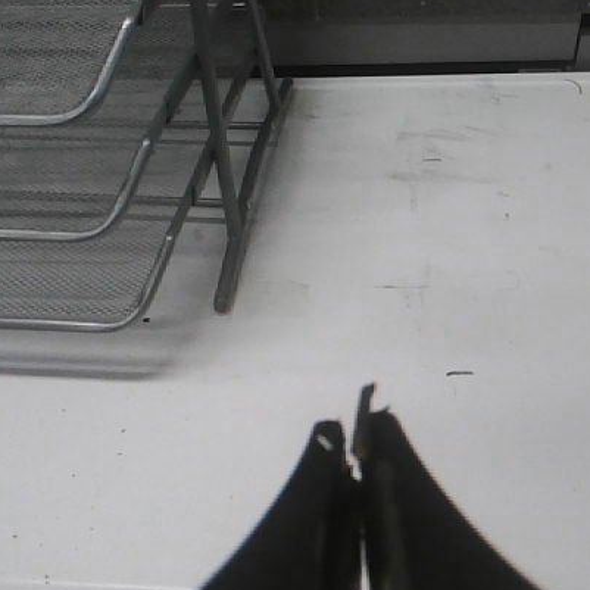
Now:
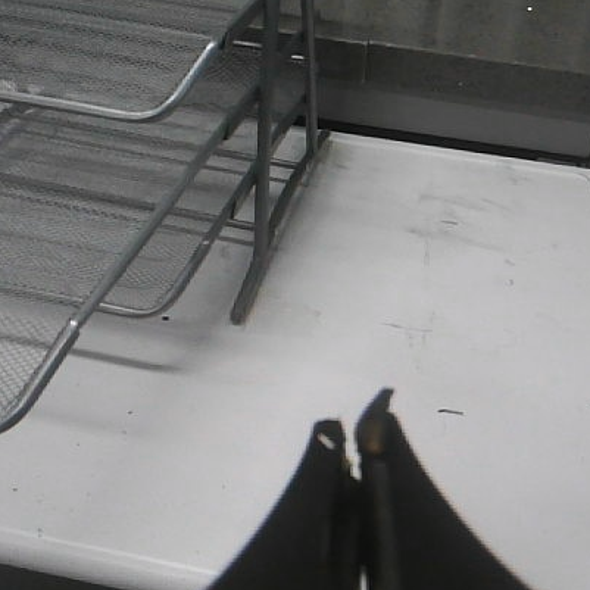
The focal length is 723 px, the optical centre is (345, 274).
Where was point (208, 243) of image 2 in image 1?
[172, 238]
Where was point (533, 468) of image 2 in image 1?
[554, 421]
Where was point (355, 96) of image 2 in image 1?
[312, 36]
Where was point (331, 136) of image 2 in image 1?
[295, 83]
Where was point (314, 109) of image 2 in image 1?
[268, 60]
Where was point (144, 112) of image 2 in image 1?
[67, 113]
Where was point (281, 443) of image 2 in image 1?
[286, 438]
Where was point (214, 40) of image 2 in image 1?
[130, 15]
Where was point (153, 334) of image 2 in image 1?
[135, 341]
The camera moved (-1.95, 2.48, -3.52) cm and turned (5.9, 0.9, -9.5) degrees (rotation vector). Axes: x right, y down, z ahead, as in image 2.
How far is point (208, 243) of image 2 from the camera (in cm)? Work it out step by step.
Match in image 1: (172, 238)
Lens distortion: small
Corrected for the turn = (172, 238) rotated by (-5.9, -0.9, 9.5) degrees = (163, 283)
Parallax in x = 163 - 208 = -45 px
Pixels from centre = 163 - 345 = -182 px
Depth = (focal length * move right - pixels from centre * move ahead) / parallax = (723 * (-1.95) - (-182) * (-3.52)) / (-45) = (-1409.85 - 640.64) / (-45) = -2050.49 / (-45) = 45.6 cm
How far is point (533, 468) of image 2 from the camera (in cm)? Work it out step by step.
Match in image 1: (554, 421)
Lens distortion: small
Corrected for the turn = (554, 421) rotated by (-5.9, -0.9, 9.5) degrees = (514, 532)
Parallax in y = 532 - 468 = 64 px
Pixels from centre = 532 - 274 = 258 px
Depth = (focal length * move down - pixels from centre * move ahead) / parallax = (723 * 2.48 - 258 * (-3.52)) / 64 = (1793.04 - (-908.16)) / 64 = 2701.2 / 64 = 42.2 cm
